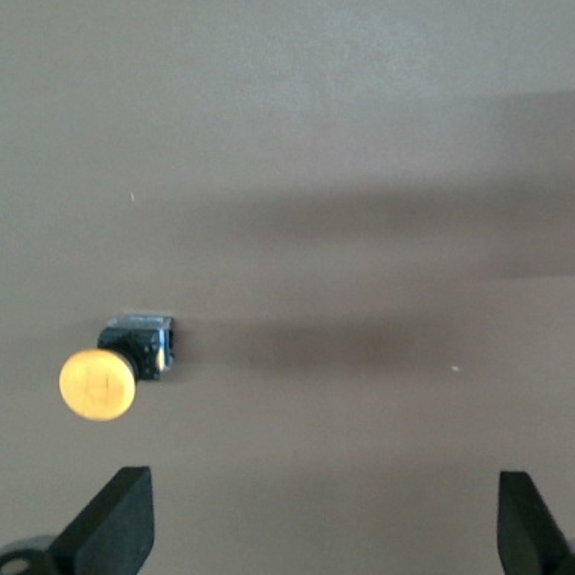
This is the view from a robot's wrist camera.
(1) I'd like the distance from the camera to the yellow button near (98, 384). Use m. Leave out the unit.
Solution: 0.303
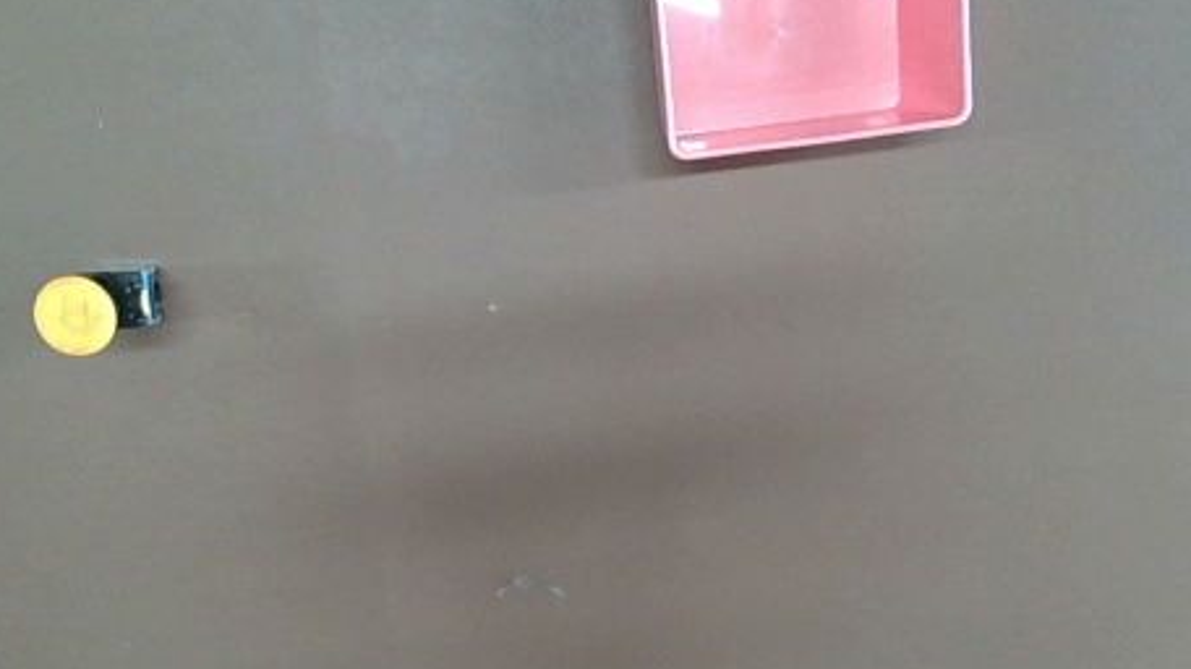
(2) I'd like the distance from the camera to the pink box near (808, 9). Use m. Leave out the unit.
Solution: 0.525
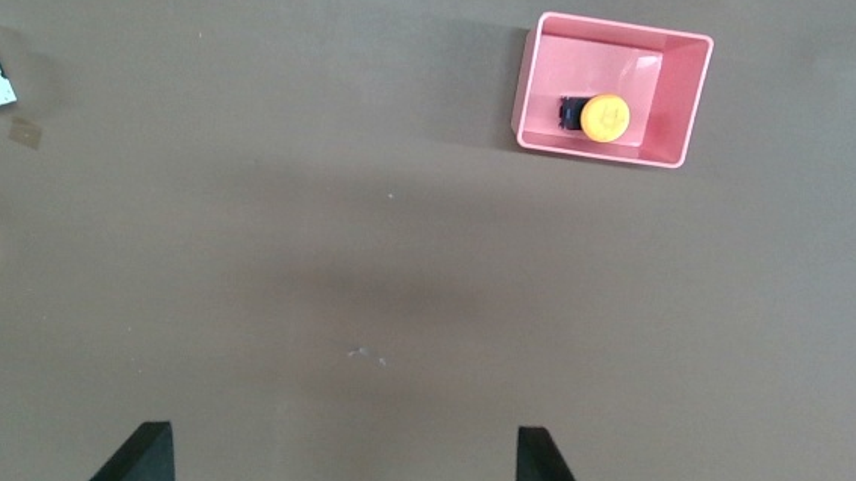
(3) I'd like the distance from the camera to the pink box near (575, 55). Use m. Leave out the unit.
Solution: 0.537
